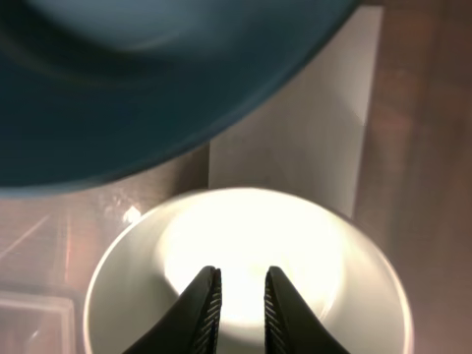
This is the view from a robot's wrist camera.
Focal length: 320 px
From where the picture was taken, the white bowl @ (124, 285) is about 148 millimeters away.
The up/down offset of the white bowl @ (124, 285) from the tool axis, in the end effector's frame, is 37 millimeters down.
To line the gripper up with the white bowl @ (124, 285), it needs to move 53 millimeters to the left.
